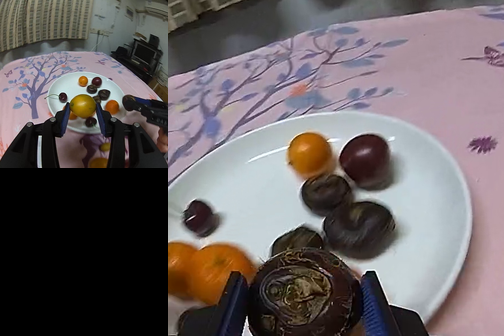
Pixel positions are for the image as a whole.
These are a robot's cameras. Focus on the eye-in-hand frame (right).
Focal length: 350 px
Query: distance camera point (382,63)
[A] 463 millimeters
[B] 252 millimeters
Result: A
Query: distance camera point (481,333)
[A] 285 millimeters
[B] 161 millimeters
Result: B
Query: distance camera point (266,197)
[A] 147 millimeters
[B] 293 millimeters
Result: B
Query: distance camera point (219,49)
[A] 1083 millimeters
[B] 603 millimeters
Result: A
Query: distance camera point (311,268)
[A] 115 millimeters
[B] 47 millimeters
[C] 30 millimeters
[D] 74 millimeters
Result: A
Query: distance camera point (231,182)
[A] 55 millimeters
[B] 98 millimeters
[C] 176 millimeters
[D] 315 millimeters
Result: D
